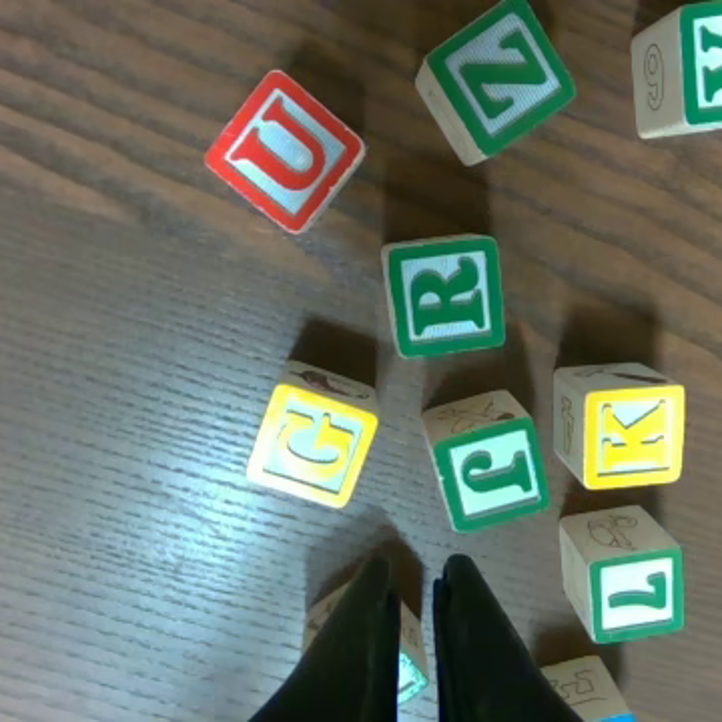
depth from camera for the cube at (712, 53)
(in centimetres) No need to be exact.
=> About 17 centimetres.
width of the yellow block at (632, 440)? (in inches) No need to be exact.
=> About 1 inch.
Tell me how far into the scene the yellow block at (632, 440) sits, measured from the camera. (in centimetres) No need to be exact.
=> About 19 centimetres.
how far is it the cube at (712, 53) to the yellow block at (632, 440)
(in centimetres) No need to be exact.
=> About 11 centimetres.
